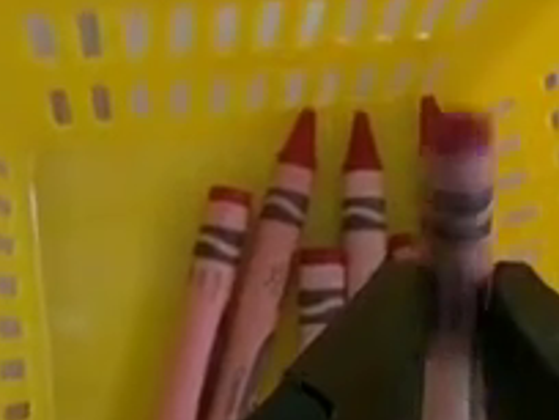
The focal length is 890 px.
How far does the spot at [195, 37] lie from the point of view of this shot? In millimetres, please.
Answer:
145 mm
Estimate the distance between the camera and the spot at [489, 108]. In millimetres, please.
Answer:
171 mm
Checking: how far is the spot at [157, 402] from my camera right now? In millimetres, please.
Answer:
165 mm
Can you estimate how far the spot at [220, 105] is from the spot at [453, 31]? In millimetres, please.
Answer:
45 mm
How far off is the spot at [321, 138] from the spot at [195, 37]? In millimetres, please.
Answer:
40 mm
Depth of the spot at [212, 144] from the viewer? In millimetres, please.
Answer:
176 mm
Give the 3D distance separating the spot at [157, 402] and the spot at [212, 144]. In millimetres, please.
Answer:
49 mm
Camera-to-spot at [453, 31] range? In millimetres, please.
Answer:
154 mm
